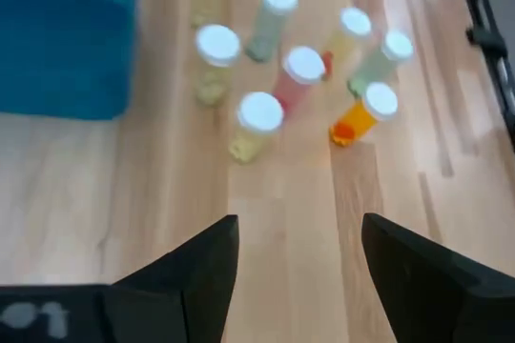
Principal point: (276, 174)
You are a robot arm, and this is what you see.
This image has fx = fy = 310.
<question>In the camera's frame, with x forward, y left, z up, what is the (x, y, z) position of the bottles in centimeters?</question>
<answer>(20.9, -1.4, 7.0)</answer>
